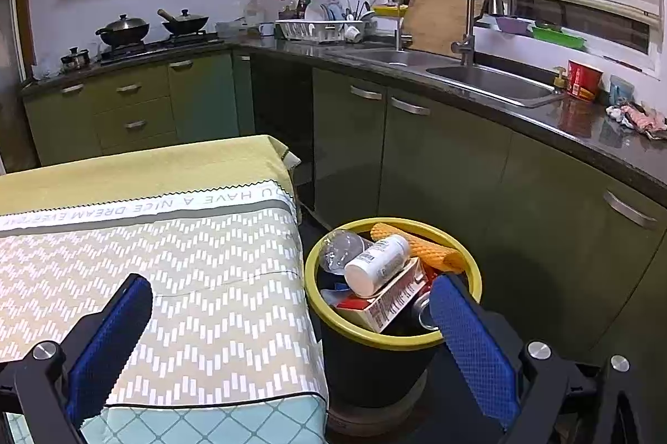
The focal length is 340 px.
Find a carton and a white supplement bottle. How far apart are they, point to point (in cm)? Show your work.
Carton: at (393, 299), depth ≈ 36.7 cm
White supplement bottle: at (375, 256), depth ≈ 37.9 cm
Offset in the image plane ≈ 5.4 cm
Depth offset = 37.9 - 36.7 = 1.2 cm
Total distance = √(offset in the image plane² + depth offset²) = √(5.4² + 1.2²) = 5.5 cm
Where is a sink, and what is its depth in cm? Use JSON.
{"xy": [490, 78], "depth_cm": 87.9}
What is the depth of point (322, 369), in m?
0.282
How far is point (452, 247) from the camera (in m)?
0.451
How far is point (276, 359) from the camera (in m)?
0.266
